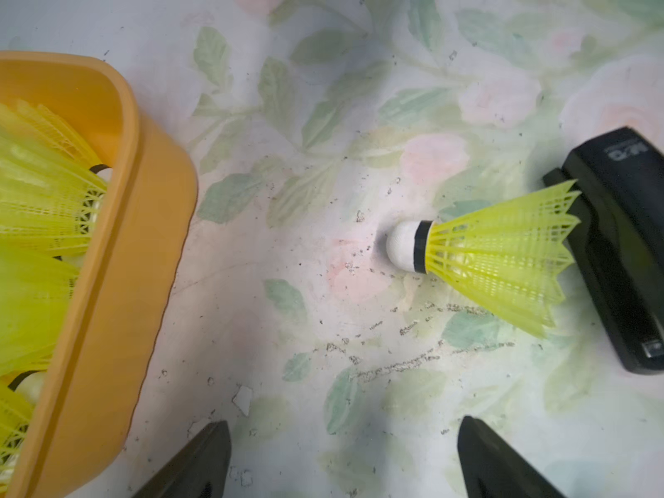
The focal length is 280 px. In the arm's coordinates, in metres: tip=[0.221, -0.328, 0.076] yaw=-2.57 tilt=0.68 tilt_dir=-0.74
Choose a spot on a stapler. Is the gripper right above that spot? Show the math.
Stapler: at (660, 253)
Spot straight below the gripper: (367, 383)
Gap right in the image: about 0.120 m
Gap up in the image: about 0.056 m
Image right, in the arm's axes = (cos(yaw), sin(yaw)) = (cos(-2.57), sin(-2.57)) = (-0.841, -0.541)
Image up, in the arm's axes = (-sin(yaw), cos(yaw)) = (0.541, -0.841)
Move = gap right * image right + gap up * image up = 0.120 * (-0.841, -0.541) + 0.056 * (0.541, -0.841) = (-0.071, -0.112) m
Target = tip + move = (0.221, -0.328) + (-0.071, -0.112) = (0.150, -0.440) m
Distance to move = sqrt((-0.071)^2 + (-0.112)^2) = 0.133 m
Lined up (within 0.02 m)? 0.133 >= 0.02, so no
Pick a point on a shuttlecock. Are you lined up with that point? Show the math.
Shuttlecock: at (497, 253)
Spot straight below the gripper: (367, 383)
Gap right in the image: about 0.063 m
Gap up in the image: about 0.059 m
Image right, in the arm's axes = (cos(yaw), sin(yaw)) = (cos(-2.57), sin(-2.57)) = (-0.841, -0.541)
Image up, in the arm's axes = (-sin(yaw), cos(yaw)) = (0.541, -0.841)
Move = gap right * image right + gap up * image up = 0.063 * (-0.841, -0.541) + 0.059 * (0.541, -0.841) = (-0.021, -0.084) m
Target = tip + move = (0.221, -0.328) + (-0.021, -0.084) = (0.200, -0.412) m
Distance to move = sqrt((-0.021)^2 + (-0.084)^2) = 0.087 m
Lined up (within 0.02 m)? 0.087 >= 0.02, so no
